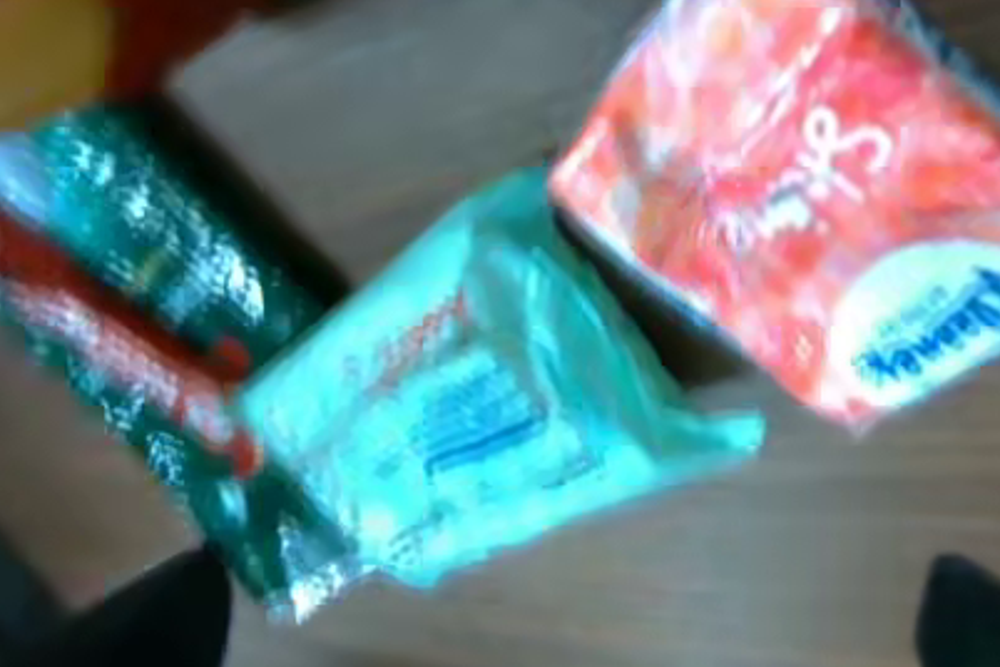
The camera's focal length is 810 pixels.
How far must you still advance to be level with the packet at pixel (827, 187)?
4.5 centimetres.
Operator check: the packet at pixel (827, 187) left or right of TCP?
Right.
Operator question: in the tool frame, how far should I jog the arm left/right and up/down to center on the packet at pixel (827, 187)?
Right 3.8 centimetres, then up 3.5 centimetres.
